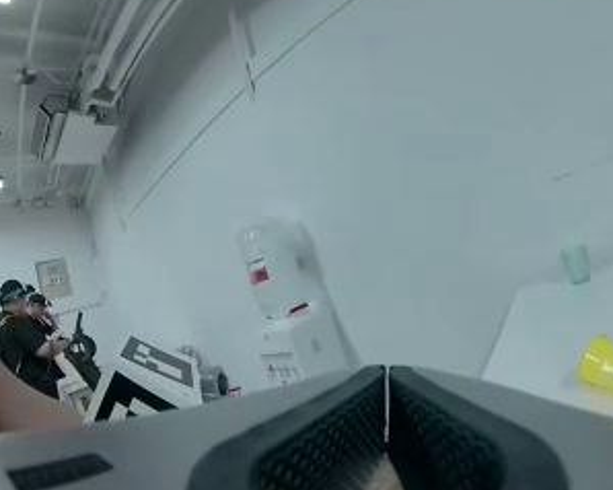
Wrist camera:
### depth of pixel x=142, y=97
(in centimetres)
252.5 centimetres

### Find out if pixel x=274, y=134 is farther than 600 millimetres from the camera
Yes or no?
yes

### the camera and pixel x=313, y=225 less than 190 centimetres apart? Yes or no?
yes

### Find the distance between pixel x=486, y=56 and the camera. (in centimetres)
81.8 centimetres

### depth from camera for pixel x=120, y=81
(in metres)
1.937 metres

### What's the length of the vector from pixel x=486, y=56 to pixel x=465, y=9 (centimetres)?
21.2 centimetres

